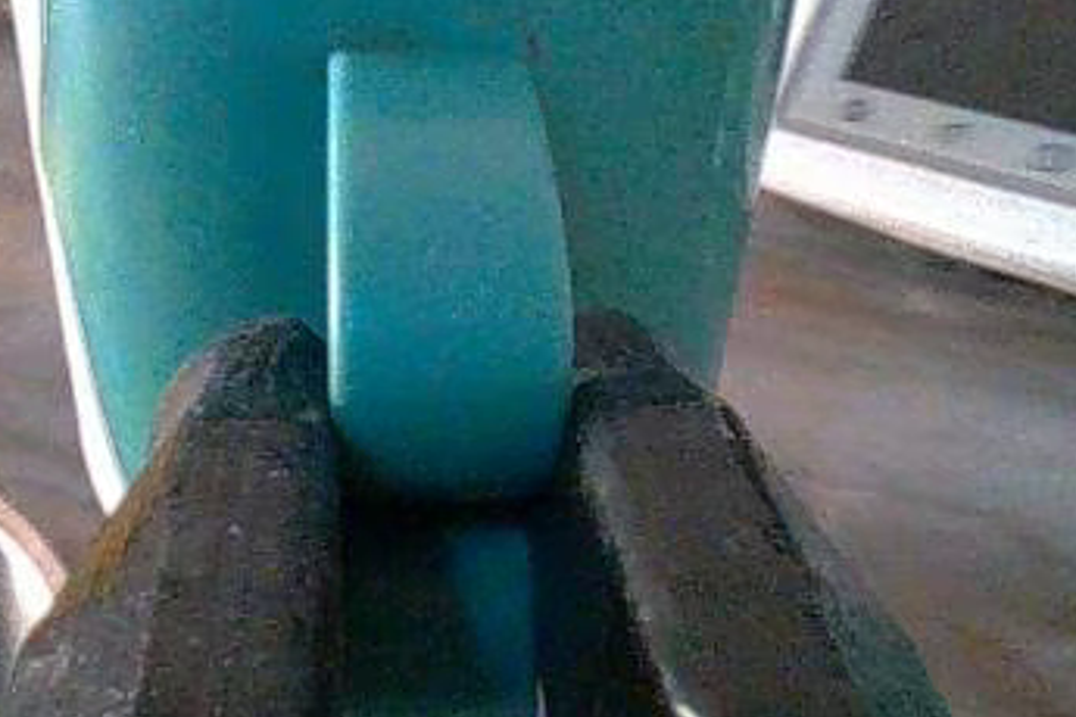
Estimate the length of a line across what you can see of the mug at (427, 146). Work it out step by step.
True span ≈ 7.4 cm
Opposite edges: (27, 94), (754, 190)
Span in the image = √((754 − 27)² + (190 − 94)²) = 733 px
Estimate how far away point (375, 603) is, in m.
0.084
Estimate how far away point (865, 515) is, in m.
0.255
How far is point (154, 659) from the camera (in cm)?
6.1
